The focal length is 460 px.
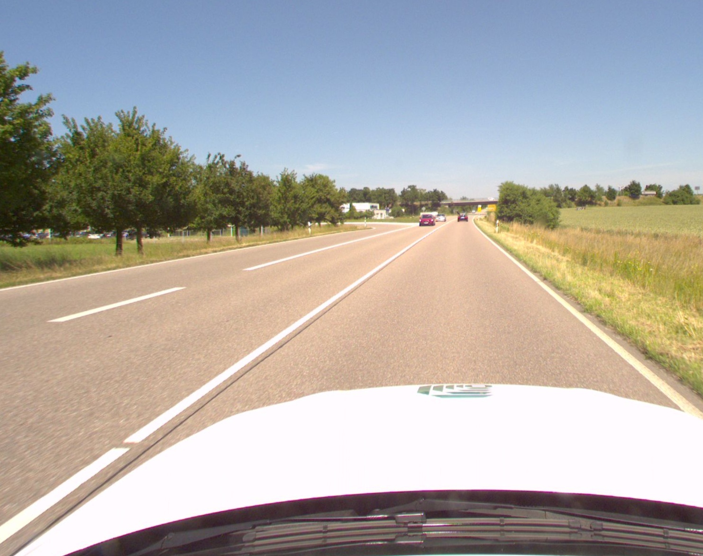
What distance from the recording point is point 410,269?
12.6 metres

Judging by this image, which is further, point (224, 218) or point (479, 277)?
point (224, 218)

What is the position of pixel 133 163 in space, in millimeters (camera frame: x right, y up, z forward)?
(-9757, 5379, 23466)

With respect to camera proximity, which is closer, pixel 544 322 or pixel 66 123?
pixel 544 322

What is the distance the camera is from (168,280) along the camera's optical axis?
40.1ft

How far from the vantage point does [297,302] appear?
855cm

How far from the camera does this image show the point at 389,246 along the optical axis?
21116mm

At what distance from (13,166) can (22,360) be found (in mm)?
12168

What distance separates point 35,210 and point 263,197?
45.9ft

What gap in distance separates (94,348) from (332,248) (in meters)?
15.3

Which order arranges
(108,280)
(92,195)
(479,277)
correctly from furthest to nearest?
(92,195), (108,280), (479,277)

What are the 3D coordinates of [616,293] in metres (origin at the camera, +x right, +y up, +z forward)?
(4.57, -0.33, 7.30)

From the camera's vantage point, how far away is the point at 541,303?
7211 millimetres

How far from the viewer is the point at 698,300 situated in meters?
7.30

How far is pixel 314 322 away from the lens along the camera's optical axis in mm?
6845

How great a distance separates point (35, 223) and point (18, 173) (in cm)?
747

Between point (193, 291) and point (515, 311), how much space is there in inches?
260

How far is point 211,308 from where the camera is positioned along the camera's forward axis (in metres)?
8.44

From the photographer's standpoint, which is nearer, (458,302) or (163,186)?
(458,302)

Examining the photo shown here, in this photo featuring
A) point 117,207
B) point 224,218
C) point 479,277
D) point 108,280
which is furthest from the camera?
point 224,218

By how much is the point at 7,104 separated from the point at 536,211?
45013mm

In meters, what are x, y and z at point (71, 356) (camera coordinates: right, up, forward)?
(-2.94, -0.79, 6.00)

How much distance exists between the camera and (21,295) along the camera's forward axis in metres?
10.8
